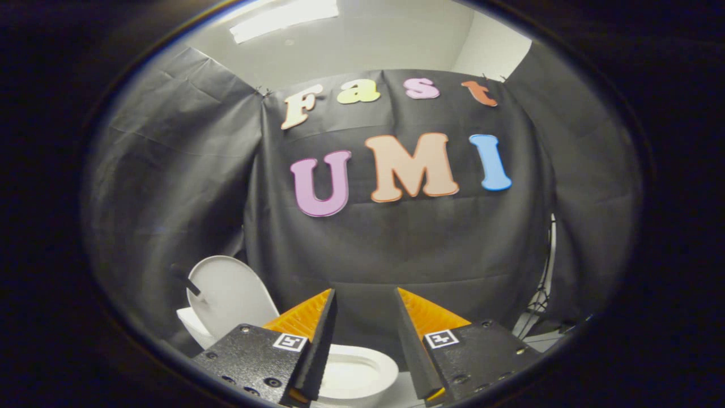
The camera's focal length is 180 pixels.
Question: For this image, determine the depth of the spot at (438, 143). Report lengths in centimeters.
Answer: Around 66.9 centimeters.

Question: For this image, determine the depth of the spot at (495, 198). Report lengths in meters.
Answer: Its depth is about 0.604 meters.

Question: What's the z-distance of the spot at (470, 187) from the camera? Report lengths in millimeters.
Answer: Its depth is about 629 millimeters.

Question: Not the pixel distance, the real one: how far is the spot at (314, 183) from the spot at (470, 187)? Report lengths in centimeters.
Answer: Estimated: 63.5 centimeters.

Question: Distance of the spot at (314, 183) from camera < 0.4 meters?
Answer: No

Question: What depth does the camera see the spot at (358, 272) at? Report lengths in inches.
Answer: The spot at (358, 272) sits about 26.1 inches away.

